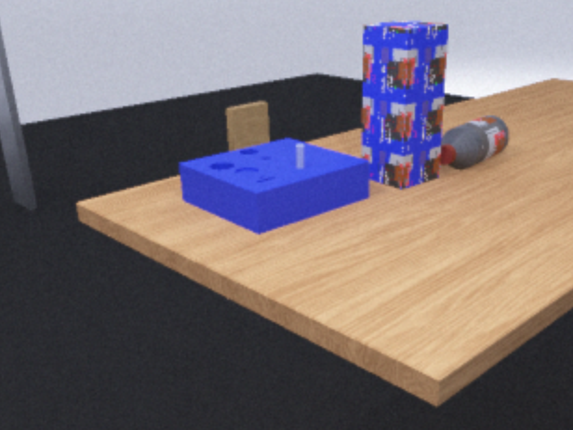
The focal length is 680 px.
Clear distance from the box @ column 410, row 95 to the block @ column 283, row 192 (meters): 0.06 m
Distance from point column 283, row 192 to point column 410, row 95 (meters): 0.24 m
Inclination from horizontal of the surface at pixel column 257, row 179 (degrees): 2°
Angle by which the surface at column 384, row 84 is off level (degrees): 90°
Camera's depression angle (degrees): 21°
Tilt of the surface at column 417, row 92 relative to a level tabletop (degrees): 90°
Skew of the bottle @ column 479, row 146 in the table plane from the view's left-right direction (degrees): 48°
